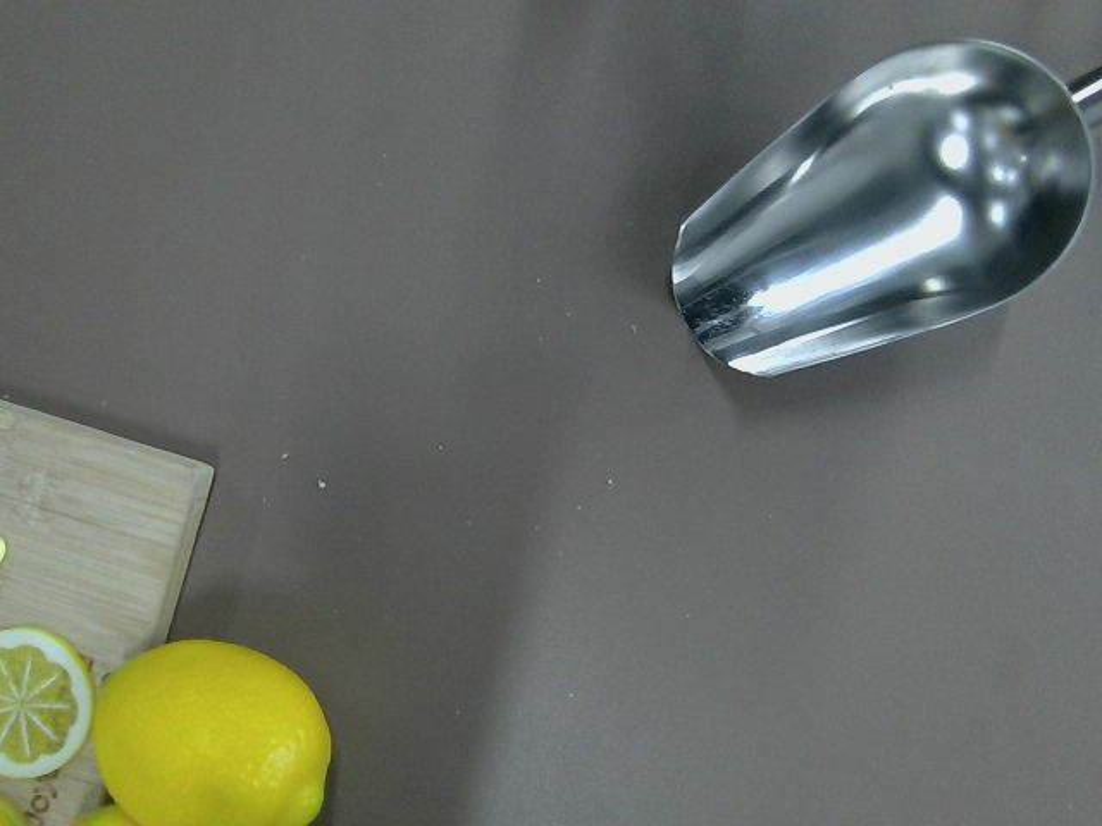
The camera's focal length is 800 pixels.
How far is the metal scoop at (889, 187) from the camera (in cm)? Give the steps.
Real size ≈ 9.6 cm
Endpoints: (853, 79), (936, 328)
Size in the image = √((936 − 853)² + (328 − 79)²) = 262 px
Distance from the camera = focal length × real size ÷ size in the image = 800 × 9.6 ÷ 262 = 29.3 cm
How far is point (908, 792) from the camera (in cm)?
31.5
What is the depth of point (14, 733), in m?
0.312
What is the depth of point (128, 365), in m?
0.337
